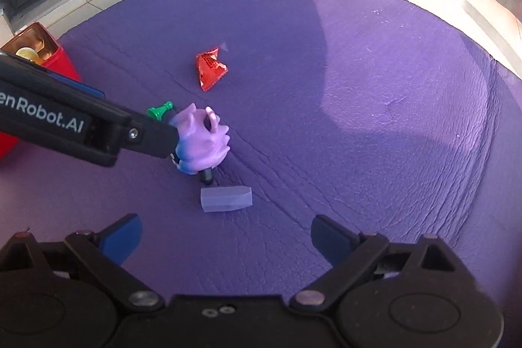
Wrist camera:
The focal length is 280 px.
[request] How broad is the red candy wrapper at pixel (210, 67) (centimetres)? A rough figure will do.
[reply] 3 cm.
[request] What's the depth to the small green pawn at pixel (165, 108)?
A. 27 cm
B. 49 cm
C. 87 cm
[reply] A. 27 cm
